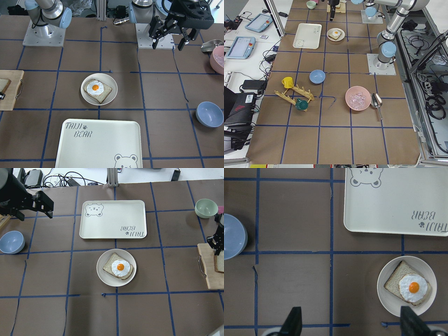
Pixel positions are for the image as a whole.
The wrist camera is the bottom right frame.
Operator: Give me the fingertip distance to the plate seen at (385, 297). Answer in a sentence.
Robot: The separation between the fingertips and the plate seen at (385, 297) measures 406 mm.
